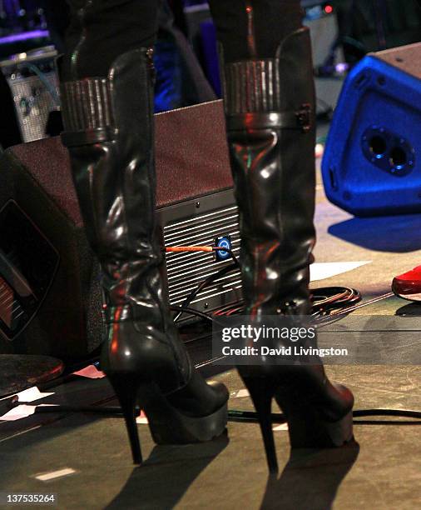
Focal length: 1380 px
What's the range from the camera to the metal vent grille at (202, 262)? Close to 257.3 centimetres.
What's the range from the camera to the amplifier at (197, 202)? Close to 255.6 centimetres.
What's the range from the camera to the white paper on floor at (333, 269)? Close to 286.6 centimetres.
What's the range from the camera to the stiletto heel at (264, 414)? Close to 178.8 centimetres.
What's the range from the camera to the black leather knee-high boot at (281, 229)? Close to 181.9 centimetres.
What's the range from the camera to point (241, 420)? Close to 199.9 centimetres.
